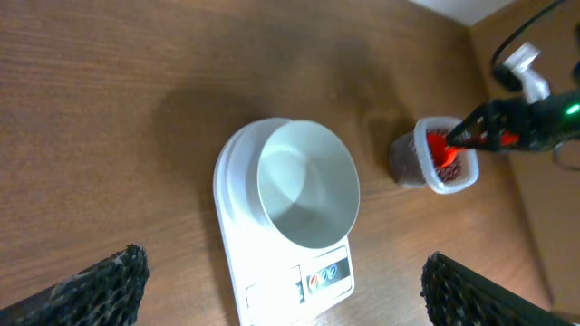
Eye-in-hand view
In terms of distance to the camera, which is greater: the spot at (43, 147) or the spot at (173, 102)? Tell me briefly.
The spot at (173, 102) lies farther out.

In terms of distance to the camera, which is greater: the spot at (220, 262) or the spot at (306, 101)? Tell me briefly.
The spot at (306, 101) lies farther out.

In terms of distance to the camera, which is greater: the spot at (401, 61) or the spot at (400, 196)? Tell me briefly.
The spot at (401, 61) lies farther out.

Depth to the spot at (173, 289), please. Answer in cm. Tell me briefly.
26.0 cm, roughly.

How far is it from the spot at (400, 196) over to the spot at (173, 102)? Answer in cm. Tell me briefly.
Roughly 37.0 cm in a straight line.

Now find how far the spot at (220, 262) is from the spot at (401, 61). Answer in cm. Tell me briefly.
Straight line: 51.3 cm.

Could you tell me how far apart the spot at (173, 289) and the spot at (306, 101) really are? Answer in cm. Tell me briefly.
Around 27.7 cm.

